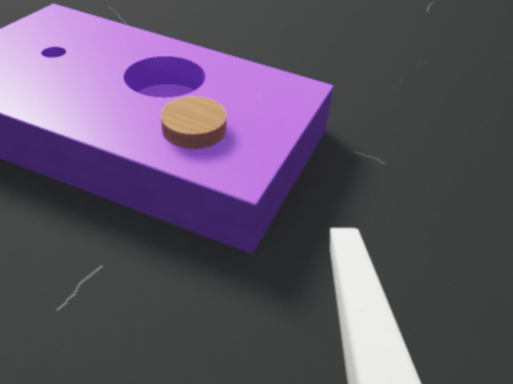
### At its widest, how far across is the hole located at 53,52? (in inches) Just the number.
0.5

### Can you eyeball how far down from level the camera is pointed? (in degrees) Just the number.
44

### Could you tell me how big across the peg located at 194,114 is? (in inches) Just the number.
1.2

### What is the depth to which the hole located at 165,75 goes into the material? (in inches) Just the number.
0.7

